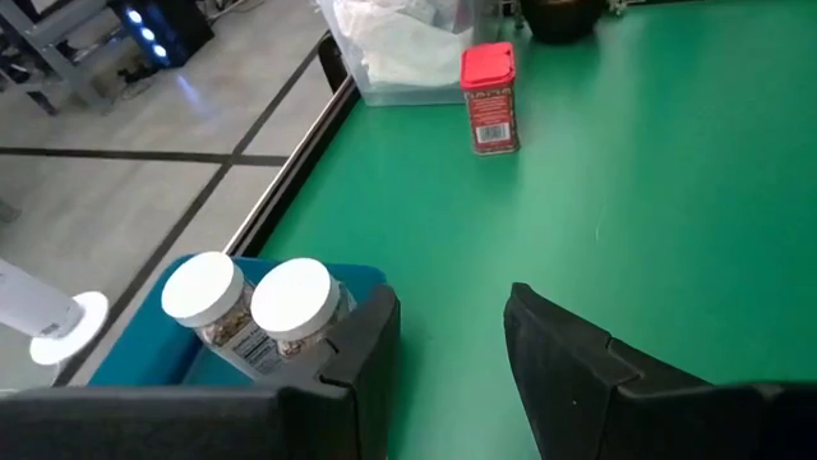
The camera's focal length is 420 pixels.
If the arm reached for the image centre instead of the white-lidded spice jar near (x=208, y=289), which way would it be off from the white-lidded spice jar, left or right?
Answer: Right
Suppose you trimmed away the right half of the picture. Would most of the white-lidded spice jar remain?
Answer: Yes
